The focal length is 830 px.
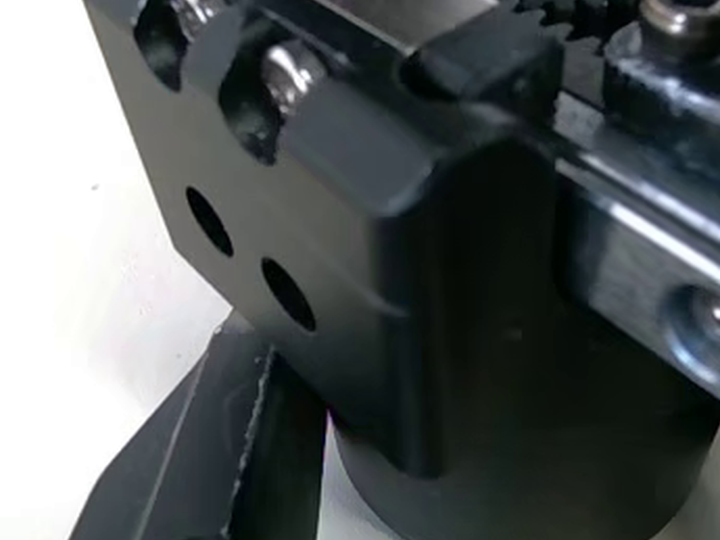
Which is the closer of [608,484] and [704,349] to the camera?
[704,349]

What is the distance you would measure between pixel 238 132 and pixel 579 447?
0.038m

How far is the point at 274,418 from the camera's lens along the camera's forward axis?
0.068 meters

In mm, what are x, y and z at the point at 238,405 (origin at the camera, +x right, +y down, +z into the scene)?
(-10, 11, 68)

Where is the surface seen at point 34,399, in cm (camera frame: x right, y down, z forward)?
(-4.1, 1.6, 11.1)

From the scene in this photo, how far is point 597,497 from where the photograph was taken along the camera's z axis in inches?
2.91

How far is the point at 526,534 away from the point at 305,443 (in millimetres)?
23

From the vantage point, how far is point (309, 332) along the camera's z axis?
6.3 centimetres

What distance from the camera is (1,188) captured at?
0.141 m

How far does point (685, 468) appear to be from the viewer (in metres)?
0.077

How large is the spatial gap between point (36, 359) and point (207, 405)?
0.056 meters

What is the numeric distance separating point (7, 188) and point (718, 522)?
117 millimetres

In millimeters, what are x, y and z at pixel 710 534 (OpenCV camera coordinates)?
(40, 30, 90)

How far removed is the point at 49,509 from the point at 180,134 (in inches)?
2.22

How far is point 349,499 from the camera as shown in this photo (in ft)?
0.312

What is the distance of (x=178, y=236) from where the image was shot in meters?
0.076

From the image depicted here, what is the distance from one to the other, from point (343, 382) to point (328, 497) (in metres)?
0.037

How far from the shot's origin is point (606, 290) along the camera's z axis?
54mm

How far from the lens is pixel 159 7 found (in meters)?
0.063
